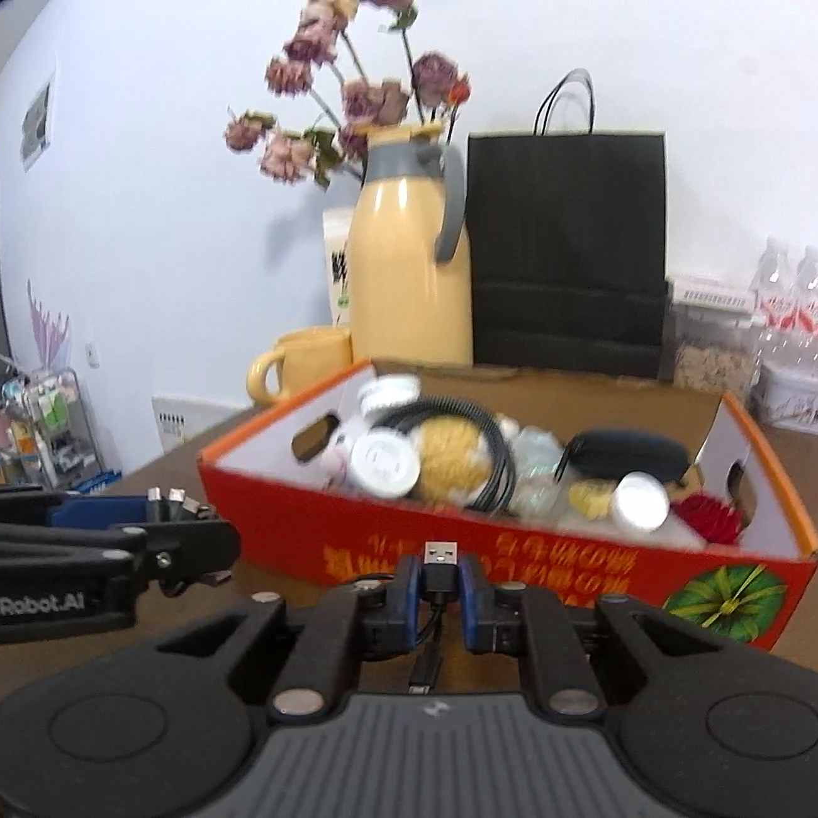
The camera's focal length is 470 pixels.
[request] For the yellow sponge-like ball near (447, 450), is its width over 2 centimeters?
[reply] yes
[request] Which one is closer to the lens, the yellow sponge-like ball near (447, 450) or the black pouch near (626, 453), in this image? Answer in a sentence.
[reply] In the depth comparison of the yellow sponge-like ball near (447, 450) and the black pouch near (626, 453), the closer one is the black pouch.
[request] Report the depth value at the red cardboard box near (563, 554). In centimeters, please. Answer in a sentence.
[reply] The red cardboard box near (563, 554) appears at a camera distance of 18.5 centimeters.
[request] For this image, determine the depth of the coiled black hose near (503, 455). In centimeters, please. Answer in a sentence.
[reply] The coiled black hose near (503, 455) sits 26.5 centimeters from the camera.
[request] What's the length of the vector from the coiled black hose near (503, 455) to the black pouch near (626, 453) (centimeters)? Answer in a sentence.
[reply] Taking depth into account, the coiled black hose near (503, 455) and the black pouch near (626, 453) are 7.0 centimeters apart.
